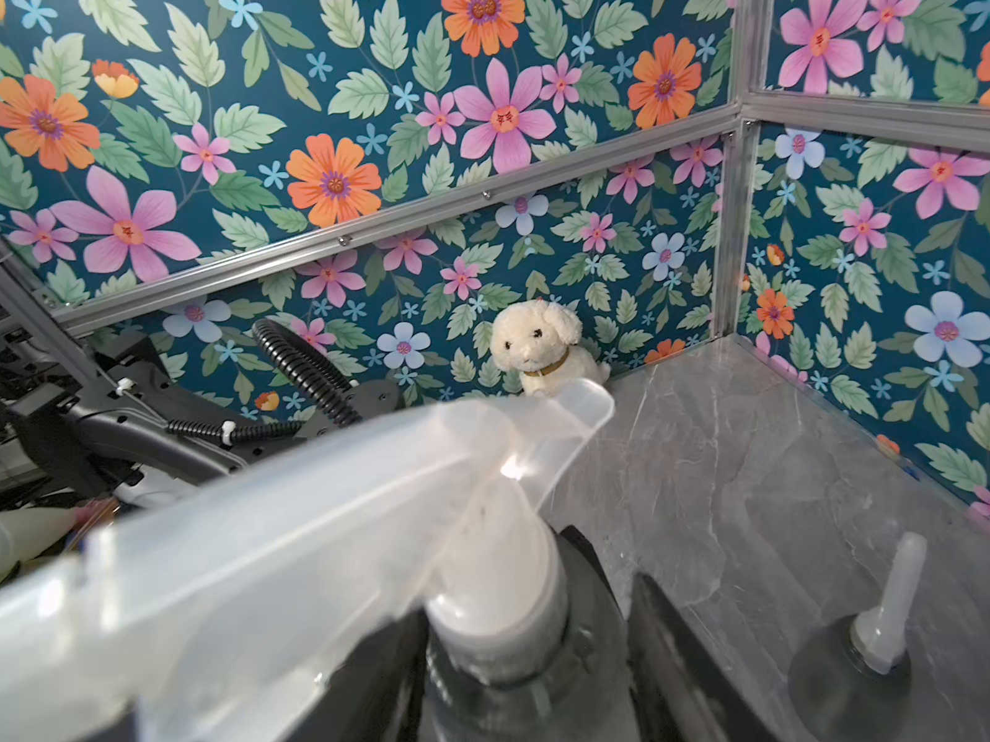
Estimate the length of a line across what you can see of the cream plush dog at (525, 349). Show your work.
True span: about 14.9 cm
Opposite edges: (491, 356), (581, 339)
Span in the image = sqrt((581 - 491)^2 + (356 - 339)^2) = 92 px
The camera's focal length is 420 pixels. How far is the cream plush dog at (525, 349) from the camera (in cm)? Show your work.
Depth = focal length * true span / span in the image = 420 * 14.9 / 92 = 68.0 cm
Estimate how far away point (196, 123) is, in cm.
49.4
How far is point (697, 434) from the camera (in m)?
0.687
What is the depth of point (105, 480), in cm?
35.6
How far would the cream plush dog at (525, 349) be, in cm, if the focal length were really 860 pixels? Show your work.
Depth = focal length * true span / span in the image = 860 * 14.9 / 92 = 139.3 cm
